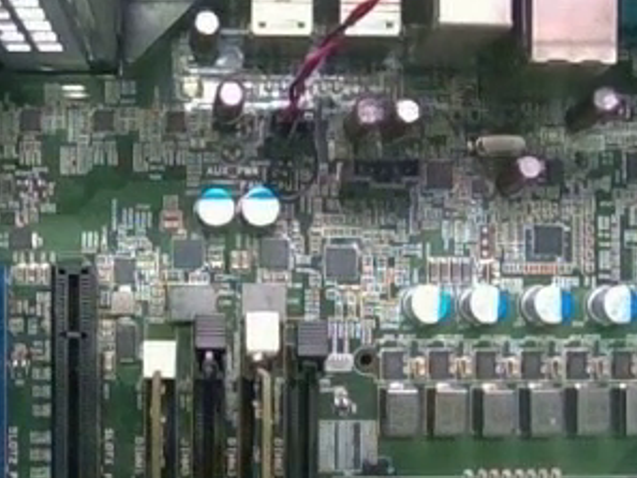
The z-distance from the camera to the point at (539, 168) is 18.5 centimetres.
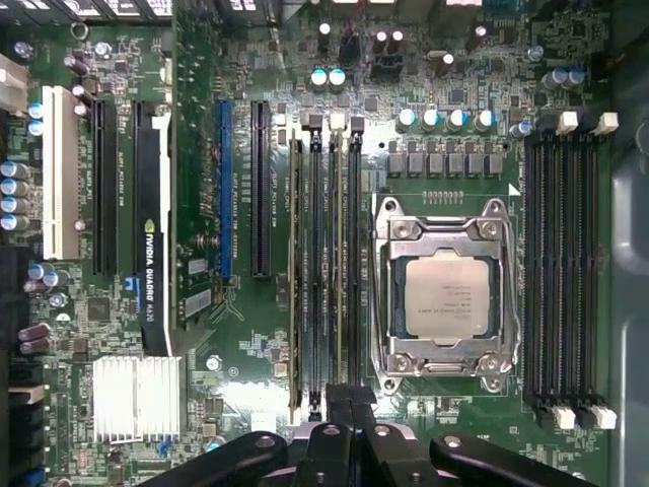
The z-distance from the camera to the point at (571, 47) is 21.2 centimetres.
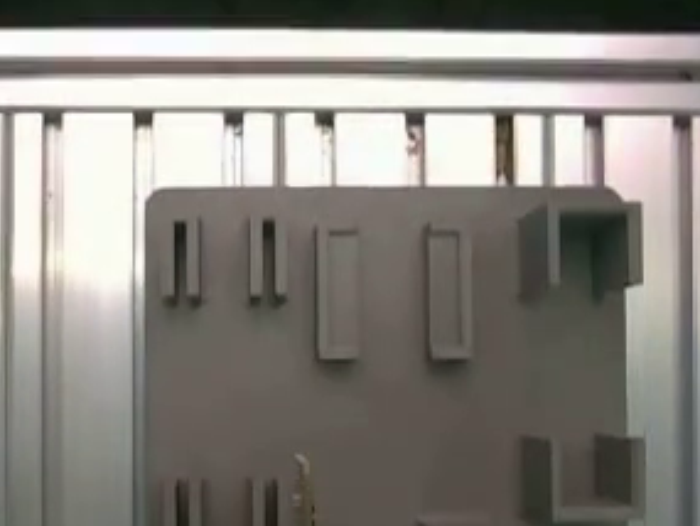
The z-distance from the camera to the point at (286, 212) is 42.3 centimetres.
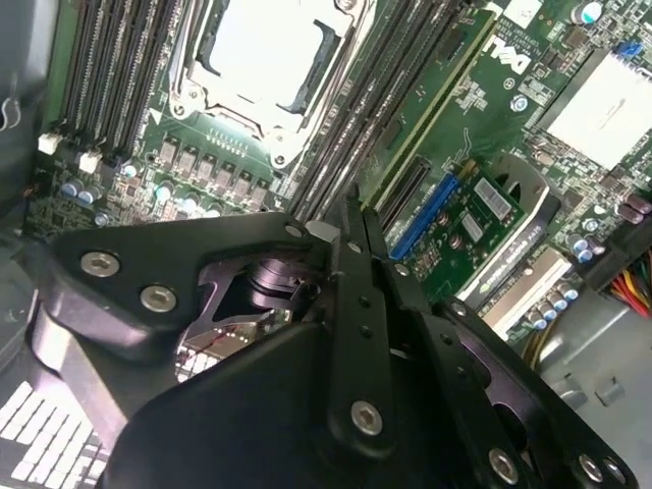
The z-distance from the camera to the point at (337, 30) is 18.0 centimetres.
